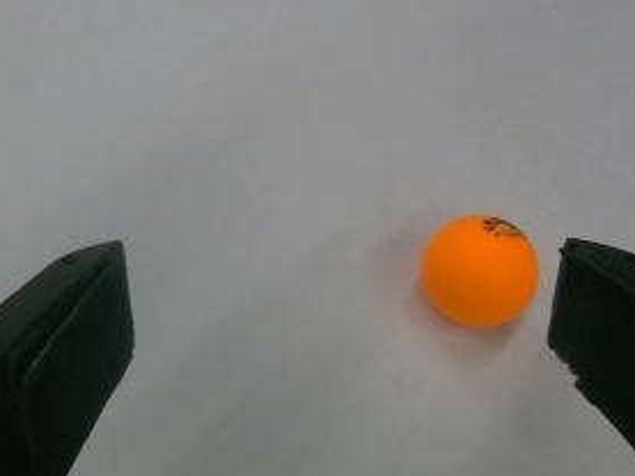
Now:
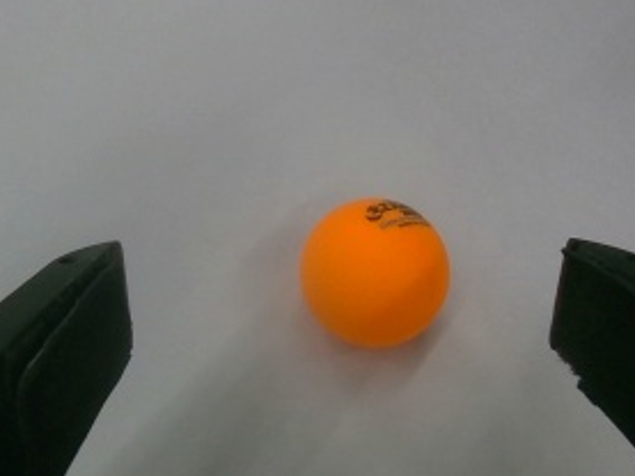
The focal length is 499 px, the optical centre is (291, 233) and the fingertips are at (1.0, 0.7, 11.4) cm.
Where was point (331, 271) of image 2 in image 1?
[448, 266]
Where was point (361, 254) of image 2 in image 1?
[474, 255]
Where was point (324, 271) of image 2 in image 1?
[442, 266]
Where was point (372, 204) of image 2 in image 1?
[485, 219]
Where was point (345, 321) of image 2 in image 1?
[457, 304]
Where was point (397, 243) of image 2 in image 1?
[502, 248]
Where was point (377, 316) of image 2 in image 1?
[483, 301]
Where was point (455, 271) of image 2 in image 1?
[542, 272]
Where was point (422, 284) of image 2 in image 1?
[519, 280]
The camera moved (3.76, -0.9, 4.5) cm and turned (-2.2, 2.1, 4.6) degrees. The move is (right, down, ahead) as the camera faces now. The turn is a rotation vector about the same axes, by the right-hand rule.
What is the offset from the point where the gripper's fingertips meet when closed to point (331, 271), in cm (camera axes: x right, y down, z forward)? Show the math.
Same point in image 1: (448, 266)
Lens distortion: small
With the camera's turn undone = (448, 266) rotated by (2.2, -2.1, -4.6) degrees = (429, 235)
Disparity in x = 429 - 331 = 98 px
Pixels from centre = 429 - 291 = 138 px
Depth = (focal length · move right - pixels from centre · move ahead) / disparity = (499 · 3.76 - 138 · 4.5) / 98 = (1876.24 - 621) / 98 = 1255.24 / 98 = 12.8 cm
Right of the camera = (x - centre x) · depth / focal length = (331 - 291) · 12.8 / 499 = 1.0 cm
Down from the camera = (y - centre y) · depth / focal length = (271 - 233) · 12.8 / 499 = 1.0 cm
From the fingertips = (right, down, depth) - fingertips = (1.0, 1.0, 12.8) - (1.0, 0.7, 11.4) = (0.0, 0.3, 1.4) cm
Between the fingers? maybe
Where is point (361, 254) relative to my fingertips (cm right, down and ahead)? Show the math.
Same point in image 1: (474, 255)
Lens distortion: small
With the camera's turn undone = (474, 255) rotated by (2.2, -2.1, -4.6) degrees = (454, 222)
Disparity in x = 454 - 361 = 93 px
Pixels from centre = 454 - 291 = 163 px
Depth = (focal length · move right - pixels from centre · move ahead) / disparity = (499 · 3.76 - 163 · 4.5) / 93 = (1876.24 - 733.5) / 93 = 1142.74 / 93 = 12.3 cm
Right of the camera = (x - centre x) · depth / focal length = (361 - 291) · 12.3 / 499 = 1.7 cm
Down from the camera = (y - centre y) · depth / focal length = (254 - 233) · 12.3 / 499 = 0.5 cm
From the fingertips = (right, down, depth) - fingertips = (1.7, 0.5, 12.3) - (1.0, 0.7, 11.4) = (0.7, -0.2, 0.9) cm
Between the fingers? maybe
